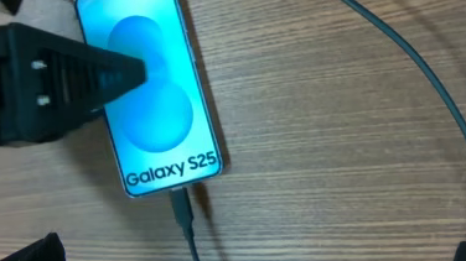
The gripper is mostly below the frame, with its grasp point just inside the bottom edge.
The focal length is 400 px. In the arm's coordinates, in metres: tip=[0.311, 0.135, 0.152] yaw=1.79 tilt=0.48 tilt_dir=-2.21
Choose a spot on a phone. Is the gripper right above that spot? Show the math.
Phone: pixel (166, 149)
Where the gripper would land: (344, 151)
Gap right in the picture ≈ -0.123 m
Gap up in the picture ≈ -0.004 m
Picture right, in the arm's axes = (cos(yaw), sin(yaw)) = (cos(1.79), sin(1.79)) = (-0.217, 0.976)
Picture up, in the arm's axes = (-sin(yaw), cos(yaw)) = (-0.976, -0.217)
Move = gap right * picture right + gap up * picture up = -0.123 * (-0.217, 0.976) + (-0.004) * (-0.976, -0.217) = (0.031, -0.119) m
Goal = tip + move = (0.311, 0.135) + (0.031, -0.119) = (0.342, 0.016) m
Distance to move = sqrt(0.031^2 + (-0.119)^2) = 0.123 m
Lined up (within 0.02 m)? 0.123 >= 0.02, so no
